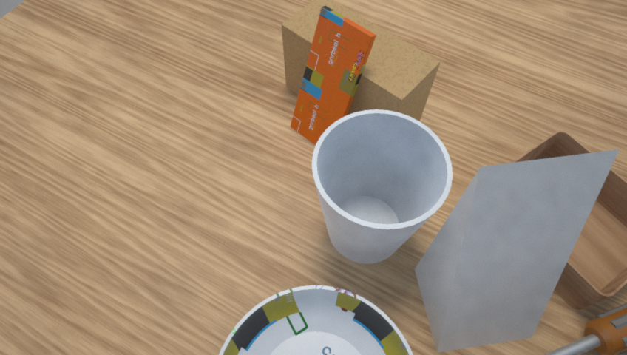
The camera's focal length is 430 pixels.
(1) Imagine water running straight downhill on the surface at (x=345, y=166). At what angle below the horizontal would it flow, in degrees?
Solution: approx. 82 deg
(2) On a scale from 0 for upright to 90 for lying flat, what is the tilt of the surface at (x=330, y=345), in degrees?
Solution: approx. 90 deg
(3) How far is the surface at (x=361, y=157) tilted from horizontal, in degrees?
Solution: approx. 82 deg
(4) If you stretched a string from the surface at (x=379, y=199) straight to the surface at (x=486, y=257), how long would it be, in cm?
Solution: approx. 12.3 cm
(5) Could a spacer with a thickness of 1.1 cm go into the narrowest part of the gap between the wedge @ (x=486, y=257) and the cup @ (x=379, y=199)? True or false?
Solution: false
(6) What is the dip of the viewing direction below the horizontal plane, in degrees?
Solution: approx. 60 deg
